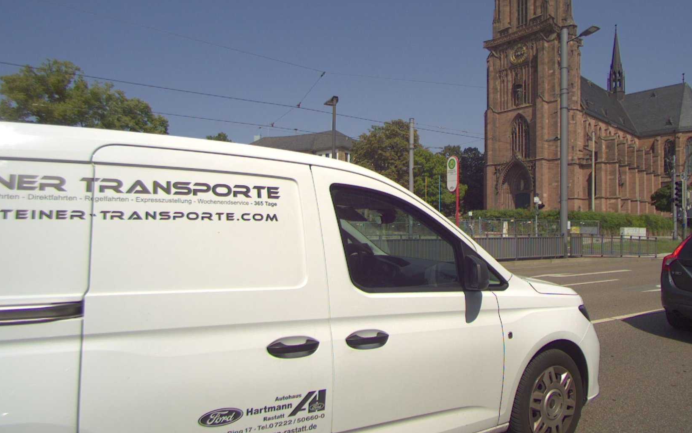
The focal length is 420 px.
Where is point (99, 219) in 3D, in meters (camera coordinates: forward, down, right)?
(1.61, 0.01, -0.92)

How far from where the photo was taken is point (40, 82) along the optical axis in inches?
61.0

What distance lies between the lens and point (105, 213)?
1538mm

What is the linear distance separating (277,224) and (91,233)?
0.69 m

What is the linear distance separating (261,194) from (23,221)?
33.4 inches

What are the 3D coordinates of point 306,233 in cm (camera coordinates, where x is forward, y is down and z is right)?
(188, 7, -17)

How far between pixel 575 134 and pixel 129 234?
8062 centimetres

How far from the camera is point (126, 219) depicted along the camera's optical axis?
63.2 inches

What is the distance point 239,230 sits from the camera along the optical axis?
5.64 feet

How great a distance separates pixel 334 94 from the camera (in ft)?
6.95

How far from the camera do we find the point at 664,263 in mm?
5252

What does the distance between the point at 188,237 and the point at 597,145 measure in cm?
7957

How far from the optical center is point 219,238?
168cm

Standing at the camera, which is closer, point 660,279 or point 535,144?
point 660,279

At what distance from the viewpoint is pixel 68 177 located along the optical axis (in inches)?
62.7

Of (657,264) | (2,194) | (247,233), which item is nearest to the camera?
(2,194)

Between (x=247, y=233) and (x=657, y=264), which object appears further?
(x=657, y=264)

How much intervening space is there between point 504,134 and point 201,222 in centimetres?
7641

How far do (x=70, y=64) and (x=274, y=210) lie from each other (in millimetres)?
896

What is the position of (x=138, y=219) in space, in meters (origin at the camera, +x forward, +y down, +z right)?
(1.61, 0.01, -0.78)

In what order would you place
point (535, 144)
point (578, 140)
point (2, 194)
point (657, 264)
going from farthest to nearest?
point (578, 140) → point (535, 144) → point (657, 264) → point (2, 194)

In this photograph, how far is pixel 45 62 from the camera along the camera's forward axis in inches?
61.9

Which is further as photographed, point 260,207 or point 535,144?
point 535,144
